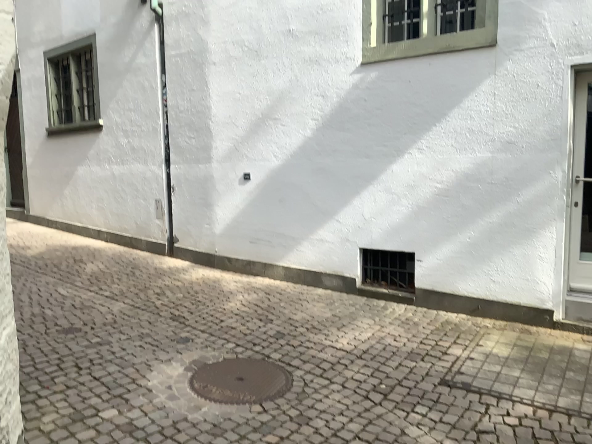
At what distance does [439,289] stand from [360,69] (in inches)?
90.3

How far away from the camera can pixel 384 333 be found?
439cm

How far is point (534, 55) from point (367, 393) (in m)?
2.99

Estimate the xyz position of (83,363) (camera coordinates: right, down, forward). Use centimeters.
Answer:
(-157, 107, 373)

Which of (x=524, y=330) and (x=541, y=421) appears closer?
(x=541, y=421)

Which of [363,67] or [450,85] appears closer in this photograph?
[450,85]

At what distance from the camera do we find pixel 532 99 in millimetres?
4062

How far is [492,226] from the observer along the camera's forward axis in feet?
14.2

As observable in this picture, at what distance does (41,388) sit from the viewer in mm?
3289

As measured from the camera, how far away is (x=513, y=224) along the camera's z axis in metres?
4.23

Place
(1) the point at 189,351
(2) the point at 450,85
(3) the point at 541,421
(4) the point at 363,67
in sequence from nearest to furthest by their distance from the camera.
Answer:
(3) the point at 541,421 < (1) the point at 189,351 < (2) the point at 450,85 < (4) the point at 363,67

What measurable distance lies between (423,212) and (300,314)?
156 centimetres

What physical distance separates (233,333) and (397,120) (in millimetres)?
2552

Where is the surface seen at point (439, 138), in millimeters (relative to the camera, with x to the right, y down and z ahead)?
(1367, -769, 4543)

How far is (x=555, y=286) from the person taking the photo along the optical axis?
4.09 meters

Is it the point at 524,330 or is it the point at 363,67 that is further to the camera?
the point at 363,67

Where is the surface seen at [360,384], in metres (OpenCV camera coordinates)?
(0.50, 1.16, 3.54)

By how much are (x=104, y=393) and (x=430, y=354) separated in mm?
2441

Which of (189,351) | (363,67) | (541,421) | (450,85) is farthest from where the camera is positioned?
(363,67)

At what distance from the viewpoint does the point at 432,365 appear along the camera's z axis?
3.74 meters

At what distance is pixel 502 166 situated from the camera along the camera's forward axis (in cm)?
425

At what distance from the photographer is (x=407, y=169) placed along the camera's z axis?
4.75m

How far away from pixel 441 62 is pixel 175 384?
3.53 meters
